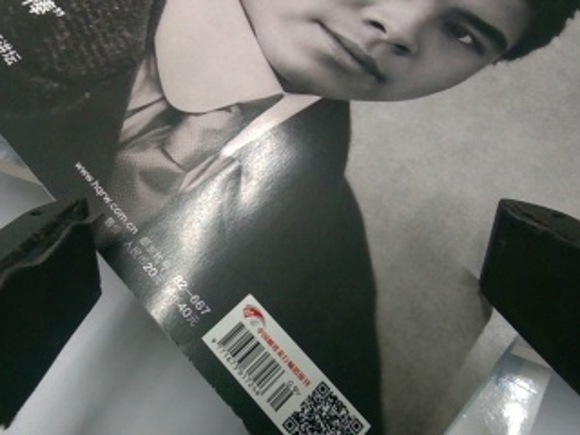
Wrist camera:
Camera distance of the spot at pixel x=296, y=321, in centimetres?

8.4 cm

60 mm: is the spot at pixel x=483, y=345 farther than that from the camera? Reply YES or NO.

YES

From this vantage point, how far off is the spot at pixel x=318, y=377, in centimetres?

8.2 cm

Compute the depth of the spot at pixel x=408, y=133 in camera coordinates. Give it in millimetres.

116 mm

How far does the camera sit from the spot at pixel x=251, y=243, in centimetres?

8.8 cm

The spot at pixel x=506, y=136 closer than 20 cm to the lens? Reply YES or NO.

YES

